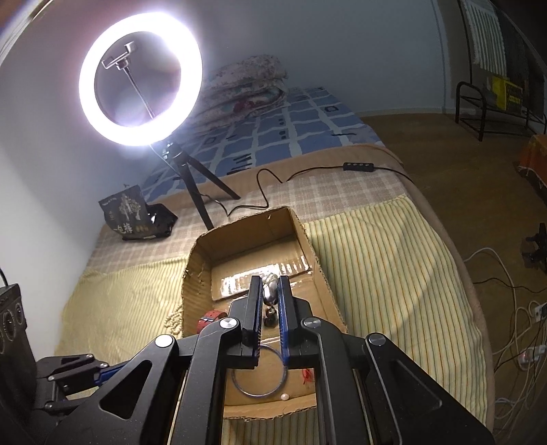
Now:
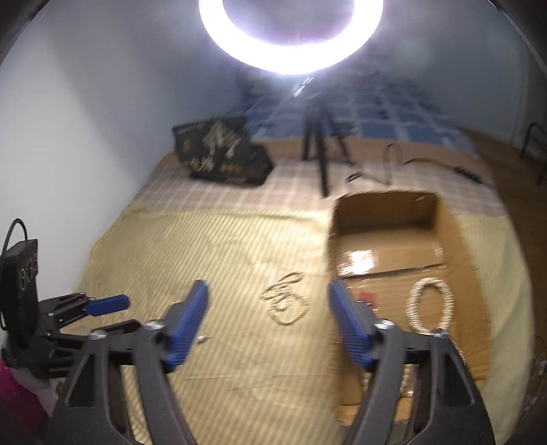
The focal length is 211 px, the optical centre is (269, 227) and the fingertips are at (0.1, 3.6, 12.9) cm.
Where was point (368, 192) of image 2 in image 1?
[219, 227]
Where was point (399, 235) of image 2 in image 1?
[264, 253]
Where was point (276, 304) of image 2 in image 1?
[173, 330]
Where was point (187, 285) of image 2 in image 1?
[123, 326]
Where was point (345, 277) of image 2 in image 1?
[217, 301]
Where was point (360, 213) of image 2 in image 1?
[224, 245]
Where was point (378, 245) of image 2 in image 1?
[244, 267]
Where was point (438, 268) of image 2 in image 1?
[307, 274]
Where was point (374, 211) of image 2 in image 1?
[234, 239]
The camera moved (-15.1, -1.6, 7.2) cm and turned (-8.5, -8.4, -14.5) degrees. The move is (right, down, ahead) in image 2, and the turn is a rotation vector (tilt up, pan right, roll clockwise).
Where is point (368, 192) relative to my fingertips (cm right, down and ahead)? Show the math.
Same point in image 1: (219, 227)
Lens distortion: too large to triangulate
Estimated depth ≈ 25.1 cm
Right of the camera ≈ 13.0 cm
Down from the camera ≈ -4.5 cm
From the fingertips = (right, down, depth) - fingertips = (13.0, -4.5, 25.1) - (0.1, 3.6, 12.9) = (12.9, -8.1, 12.2) cm
If I closed now, would that point be between the fingertips? no
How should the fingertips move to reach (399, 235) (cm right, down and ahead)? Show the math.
Same point in image 1: (264, 253)
Lens distortion: too large to triangulate
Estimated depth ≈ 26.3 cm
Right of the camera ≈ 18.9 cm
Down from the camera ≈ 1.2 cm
From the fingertips = (right, down, depth) - fingertips = (18.9, 1.2, 26.3) - (0.1, 3.6, 12.9) = (18.8, -2.4, 13.4) cm
If I closed now, would that point be between the fingertips? no
